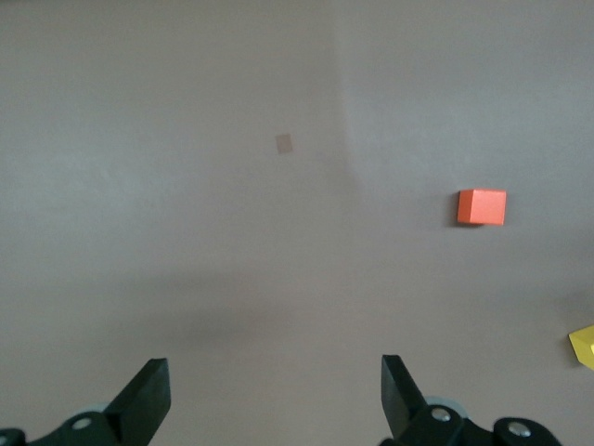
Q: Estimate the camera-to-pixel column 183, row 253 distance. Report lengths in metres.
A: 0.580
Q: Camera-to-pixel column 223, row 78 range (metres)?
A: 0.558
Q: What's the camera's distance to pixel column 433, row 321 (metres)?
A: 0.572
